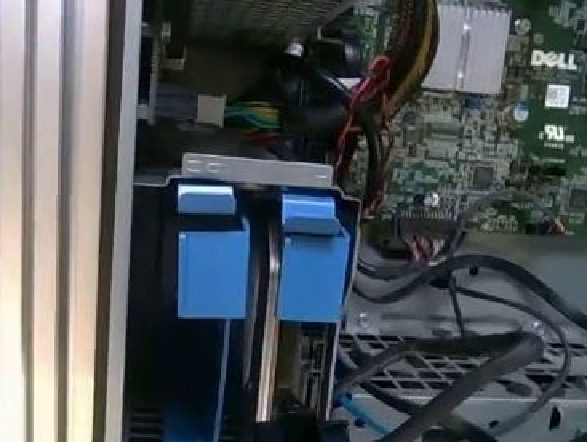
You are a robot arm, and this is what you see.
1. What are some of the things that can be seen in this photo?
circuit board, cables, blue plastic tabs, heatsink, metal bracket
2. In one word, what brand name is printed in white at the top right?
Dell
3. Camera-to-point at pixel x=269, y=343 range? I need it in cm.
Close to 19.8 cm.
4. Next, the distance between the point at pixel x=269, y=343 and pixel x=35, y=298. I need it in cm.
Around 18.3 cm.
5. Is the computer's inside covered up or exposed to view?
exposed to view
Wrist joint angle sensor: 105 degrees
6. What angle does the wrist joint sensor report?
105 degrees
